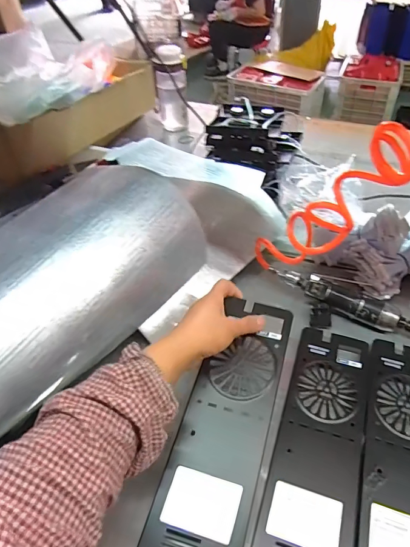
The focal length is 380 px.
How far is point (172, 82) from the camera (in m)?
0.947
